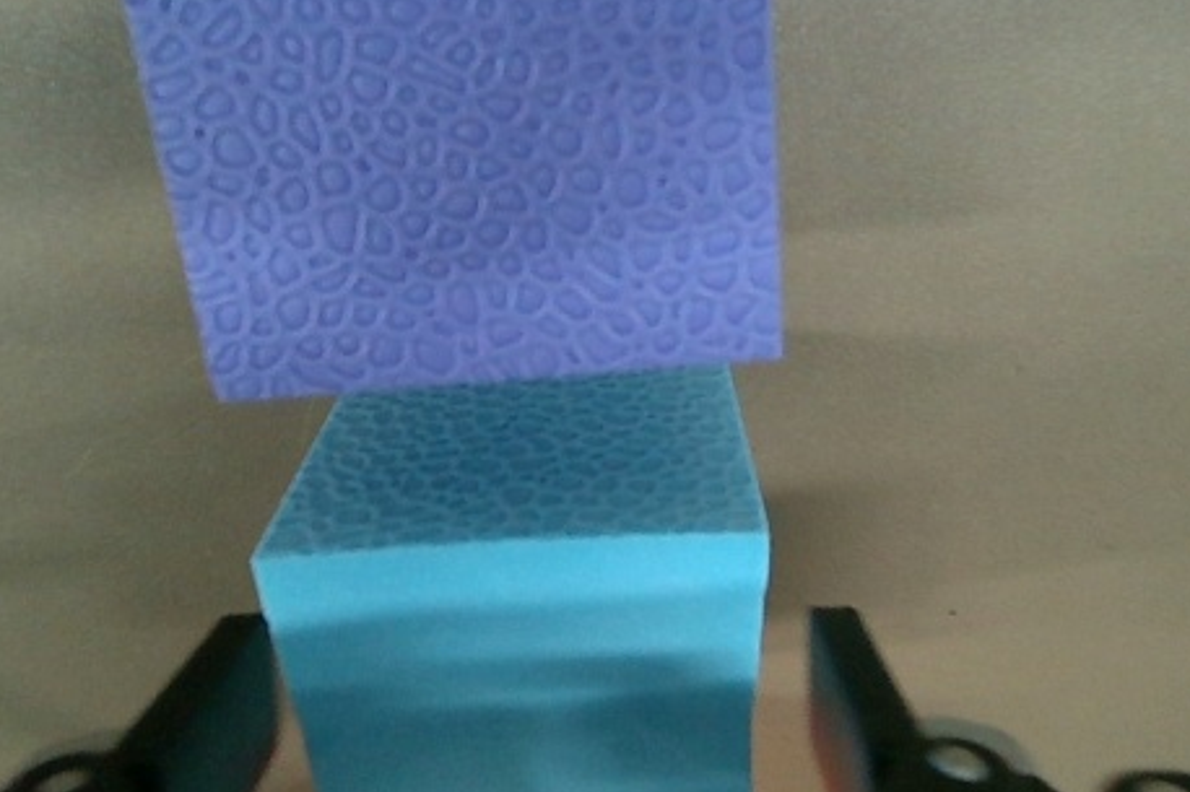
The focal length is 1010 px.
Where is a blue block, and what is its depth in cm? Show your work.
Pixel: (513, 572)
Opposite edges: (274, 632), (759, 632)
Size in the image = 759 - 274 = 485 px
True size ≈ 5.7 cm
Depth = focal length × true size / size in the image = 1010 × 5.7 / 485 = 11.9 cm
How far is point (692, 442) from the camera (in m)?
0.13
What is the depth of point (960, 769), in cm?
10.6
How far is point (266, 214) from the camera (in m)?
0.10
